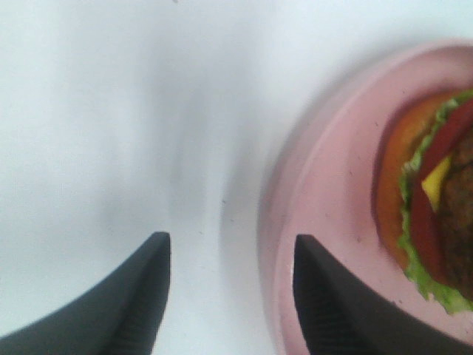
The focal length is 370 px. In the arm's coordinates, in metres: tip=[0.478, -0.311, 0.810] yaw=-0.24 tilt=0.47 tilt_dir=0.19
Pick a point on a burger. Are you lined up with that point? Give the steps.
Burger: at (436, 208)
Spot straight below the gripper: (189, 218)
Offset right in the image ≈ 0.098 m
Offset up in the image ≈ 0.005 m
Image right, in the arm's axes = (cos(yaw), sin(yaw)) = (cos(-0.24), sin(-0.24)) = (0.971, -0.238)
Image up, in the arm's axes = (-sin(yaw), cos(yaw)) = (0.238, 0.971)
Move = offset right · image right + offset up · image up = 0.098 · (0.971, -0.238) + 0.005 · (0.238, 0.971) = (0.096, -0.018) m
New position = tip + move = (0.478, -0.311) + (0.096, -0.018) = (0.574, -0.329) m
Distance to move = √(0.096² + (-0.018)²) = 0.098 m
Lined up (within 0.02 m)? 0.098 ≥ 0.02, so no
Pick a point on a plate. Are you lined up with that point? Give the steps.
Plate: at (325, 222)
Spot straight below the gripper: (189, 218)
Offset right in the image ≈ 0.067 m
Offset up in the image ≈ -0.008 m
Image right, in the arm's axes = (cos(yaw), sin(yaw)) = (cos(-0.24), sin(-0.24)) = (0.971, -0.238)
Image up, in the arm's axes = (-sin(yaw), cos(yaw)) = (0.238, 0.971)
Move = offset right · image right + offset up · image up = 0.067 · (0.971, -0.238) + (-0.008) · (0.238, 0.971) = (0.063, -0.024) m
New position = tip + move = (0.478, -0.311) + (0.063, -0.024) = (0.541, -0.335) m
Distance to move = √(0.063² + (-0.024)²) = 0.067 m
Lined up (within 0.02 m)? 0.067 ≥ 0.02, so no
